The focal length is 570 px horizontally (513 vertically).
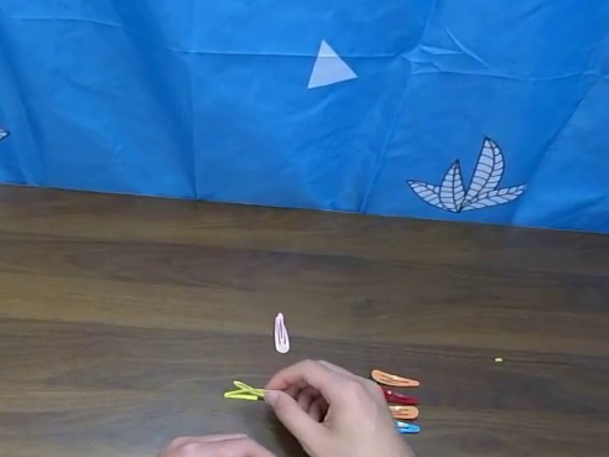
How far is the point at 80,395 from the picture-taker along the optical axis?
0.48 meters

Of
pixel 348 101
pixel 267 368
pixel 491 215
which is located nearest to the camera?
pixel 267 368

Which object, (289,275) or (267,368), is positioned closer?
(267,368)

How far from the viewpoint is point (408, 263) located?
2.172ft

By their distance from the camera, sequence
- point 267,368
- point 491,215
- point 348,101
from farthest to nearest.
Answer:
point 491,215, point 348,101, point 267,368

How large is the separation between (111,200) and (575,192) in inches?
22.02

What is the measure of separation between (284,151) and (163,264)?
0.19 metres

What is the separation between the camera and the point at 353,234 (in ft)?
2.27

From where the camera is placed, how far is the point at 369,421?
411 millimetres

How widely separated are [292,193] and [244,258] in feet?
0.38

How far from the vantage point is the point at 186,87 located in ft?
1.83

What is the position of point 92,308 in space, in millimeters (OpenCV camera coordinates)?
(-210, 88, 554)

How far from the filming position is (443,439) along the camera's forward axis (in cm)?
49.5

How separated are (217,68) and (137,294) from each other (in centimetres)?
25.9

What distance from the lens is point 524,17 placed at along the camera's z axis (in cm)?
53.1

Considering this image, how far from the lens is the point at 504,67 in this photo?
57.1cm

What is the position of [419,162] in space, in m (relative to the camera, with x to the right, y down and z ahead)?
(0.132, -0.084, 0.665)

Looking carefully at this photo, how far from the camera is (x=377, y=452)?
0.40 m

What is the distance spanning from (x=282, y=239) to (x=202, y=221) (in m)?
0.10

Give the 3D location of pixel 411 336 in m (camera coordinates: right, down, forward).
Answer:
(0.109, 0.123, 0.578)

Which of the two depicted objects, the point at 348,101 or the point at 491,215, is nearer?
the point at 348,101

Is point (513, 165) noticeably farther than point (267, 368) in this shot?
Yes

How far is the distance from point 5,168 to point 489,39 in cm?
54.8
